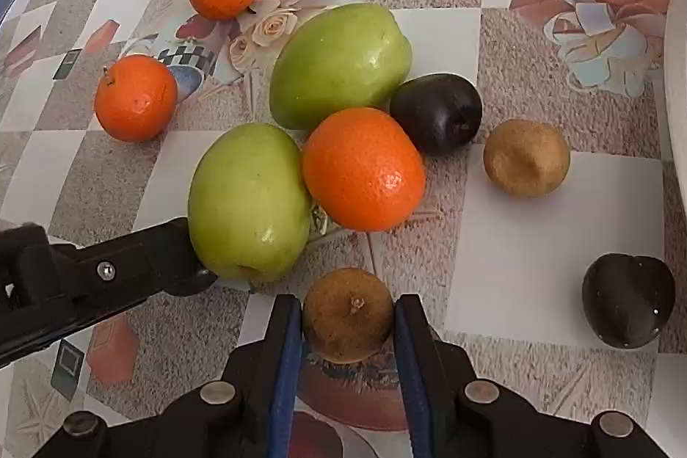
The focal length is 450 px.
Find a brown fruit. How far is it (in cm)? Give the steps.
Position in the image: (346, 305)
Edge pixels: (347, 268), (347, 363)
Span in the image = 363 - 268 = 95 px
Physical span ≈ 2.6 cm
Depth = focal length × physical span / span in the image = 450 × 2.6 / 95 = 12.3 cm
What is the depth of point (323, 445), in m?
0.122
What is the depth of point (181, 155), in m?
0.187
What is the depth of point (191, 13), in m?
0.227
